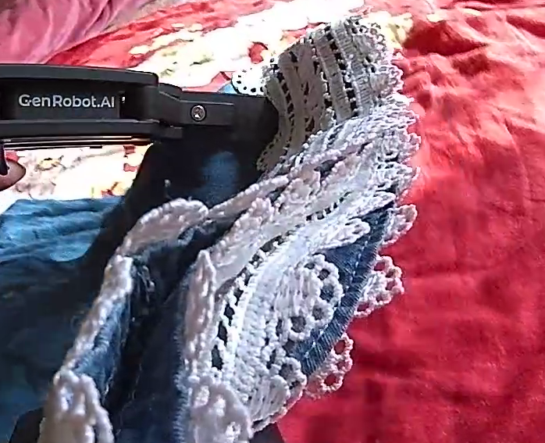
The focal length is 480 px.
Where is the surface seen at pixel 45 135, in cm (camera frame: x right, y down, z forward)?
(-5.4, -2.2, 10.7)

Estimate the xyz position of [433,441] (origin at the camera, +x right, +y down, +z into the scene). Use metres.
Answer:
(0.055, 0.066, 0.135)

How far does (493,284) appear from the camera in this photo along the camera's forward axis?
6.90 inches

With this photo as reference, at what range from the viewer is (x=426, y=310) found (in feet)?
0.578

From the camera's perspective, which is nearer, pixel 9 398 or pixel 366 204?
pixel 366 204

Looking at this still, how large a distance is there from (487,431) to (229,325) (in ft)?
0.332

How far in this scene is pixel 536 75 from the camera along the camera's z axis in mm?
251

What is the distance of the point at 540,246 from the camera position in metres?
0.180

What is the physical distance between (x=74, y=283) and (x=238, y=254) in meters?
0.148

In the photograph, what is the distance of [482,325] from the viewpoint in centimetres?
16.2

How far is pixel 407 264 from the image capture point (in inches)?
7.69

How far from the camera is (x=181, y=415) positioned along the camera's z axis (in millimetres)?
71

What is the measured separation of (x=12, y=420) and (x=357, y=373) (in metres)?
0.141

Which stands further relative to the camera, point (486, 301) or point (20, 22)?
point (20, 22)

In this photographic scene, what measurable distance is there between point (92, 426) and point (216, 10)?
661mm

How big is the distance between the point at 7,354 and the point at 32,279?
0.162 feet

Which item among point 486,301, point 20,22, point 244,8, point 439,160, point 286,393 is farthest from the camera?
point 20,22

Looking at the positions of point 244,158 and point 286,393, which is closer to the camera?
point 286,393

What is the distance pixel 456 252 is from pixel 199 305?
14.3 centimetres

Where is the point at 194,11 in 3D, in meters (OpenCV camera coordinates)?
(-0.100, -0.314, 0.662)

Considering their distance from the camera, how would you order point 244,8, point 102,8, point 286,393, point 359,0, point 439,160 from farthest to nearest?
point 102,8 → point 244,8 → point 359,0 → point 439,160 → point 286,393

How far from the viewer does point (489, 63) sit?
271mm

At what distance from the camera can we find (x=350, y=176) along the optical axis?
0.114 meters
